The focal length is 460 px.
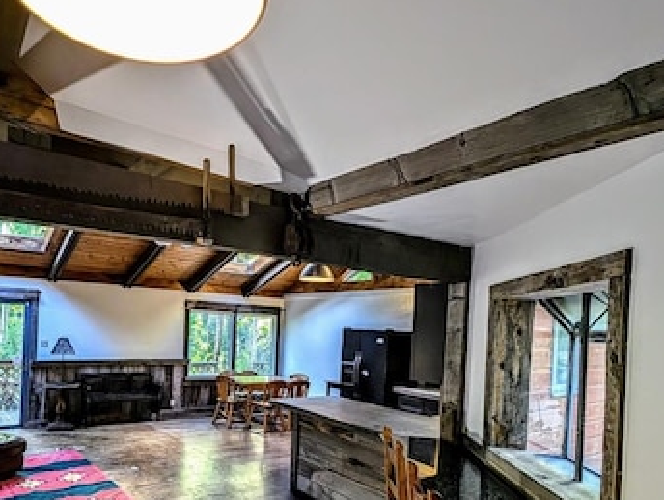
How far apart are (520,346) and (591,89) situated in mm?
1924

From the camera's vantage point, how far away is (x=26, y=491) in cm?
347

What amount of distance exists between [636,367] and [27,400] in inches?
281

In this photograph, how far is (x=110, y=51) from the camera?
0.90 m

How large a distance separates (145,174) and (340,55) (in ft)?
3.24

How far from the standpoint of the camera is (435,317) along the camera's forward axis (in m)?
3.91

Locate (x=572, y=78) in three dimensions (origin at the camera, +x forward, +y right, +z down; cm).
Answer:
(155, 65, -46)

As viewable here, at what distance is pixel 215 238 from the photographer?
2.28m

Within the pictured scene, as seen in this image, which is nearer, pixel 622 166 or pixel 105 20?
pixel 105 20

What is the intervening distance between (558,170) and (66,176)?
1975 mm

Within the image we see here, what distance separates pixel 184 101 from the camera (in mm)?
1808

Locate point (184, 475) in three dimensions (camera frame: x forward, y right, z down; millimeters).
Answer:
(4295, -1567, 2377)

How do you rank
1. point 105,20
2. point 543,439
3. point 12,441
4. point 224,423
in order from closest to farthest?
point 105,20
point 543,439
point 12,441
point 224,423

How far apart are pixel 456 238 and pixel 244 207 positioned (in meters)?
1.67

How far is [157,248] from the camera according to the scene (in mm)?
6154

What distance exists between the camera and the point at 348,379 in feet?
24.0

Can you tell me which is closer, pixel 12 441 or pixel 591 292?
pixel 591 292

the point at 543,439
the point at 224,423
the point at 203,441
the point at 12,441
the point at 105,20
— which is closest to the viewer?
the point at 105,20

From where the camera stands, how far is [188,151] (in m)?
2.12

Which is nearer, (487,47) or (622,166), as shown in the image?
(487,47)

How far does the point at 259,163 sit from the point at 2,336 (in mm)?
5942

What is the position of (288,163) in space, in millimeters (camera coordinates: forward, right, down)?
(2333, -246, -395)

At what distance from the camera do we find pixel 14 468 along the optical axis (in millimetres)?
3781
